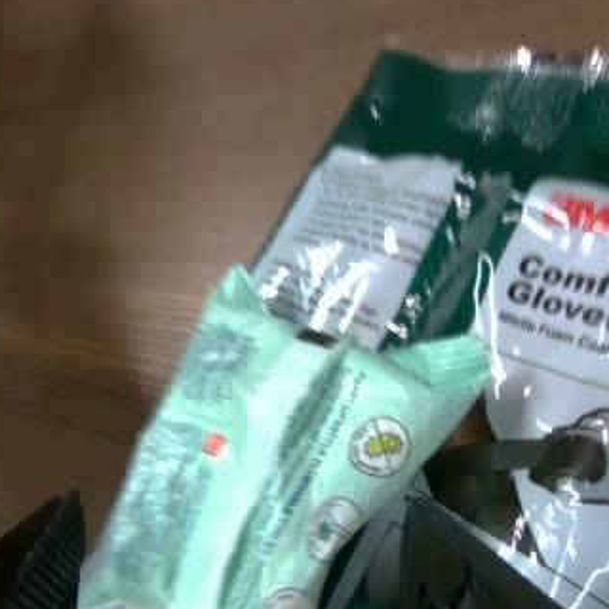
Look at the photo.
- From which side should air be blown at the pack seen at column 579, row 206 to move it toward the photo's middle, left or right?
- right
- If the items were numbered upward starting from the bottom of the picture, which of the pack or the pale green packet seen at column 295, row 431 gets the smaller number?
- the pale green packet
- When packing items in order from the camera's right side to its left side, would the gripper be packed before the pack?
- no
